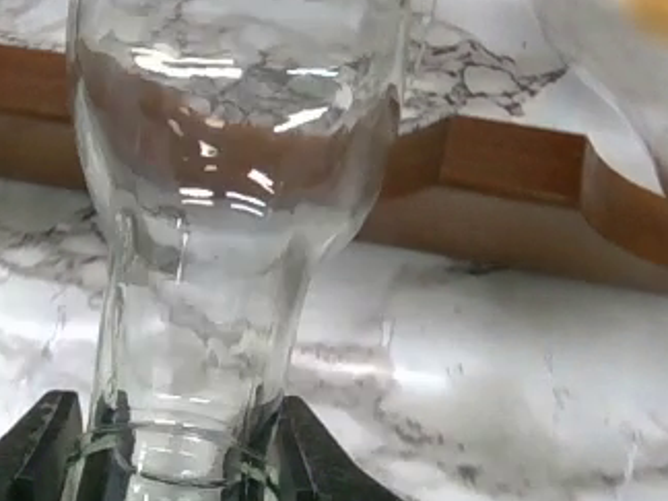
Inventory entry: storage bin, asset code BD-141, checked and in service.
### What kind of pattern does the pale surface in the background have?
Marble-like grey veins

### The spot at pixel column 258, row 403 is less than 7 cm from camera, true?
No.

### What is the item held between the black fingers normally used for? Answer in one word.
Drinking

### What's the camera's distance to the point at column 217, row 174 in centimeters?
13.3

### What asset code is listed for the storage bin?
The storage bin's asset code is BD-141.

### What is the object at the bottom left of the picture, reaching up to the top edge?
A clear drinking glass

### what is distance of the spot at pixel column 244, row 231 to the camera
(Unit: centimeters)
13.3

